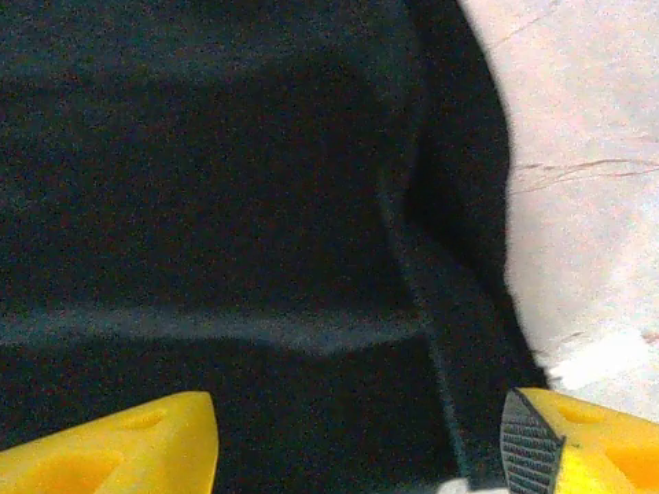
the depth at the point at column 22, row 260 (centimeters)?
16.0 centimeters or so.

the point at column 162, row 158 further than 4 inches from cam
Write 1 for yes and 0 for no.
1

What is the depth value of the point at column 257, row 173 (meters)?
0.144 meters, roughly.

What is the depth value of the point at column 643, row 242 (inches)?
Roughly 5.2 inches from the viewpoint.

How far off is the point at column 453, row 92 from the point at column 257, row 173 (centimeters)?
Just about 5.5 centimeters.

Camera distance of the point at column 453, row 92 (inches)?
5.1 inches or so.

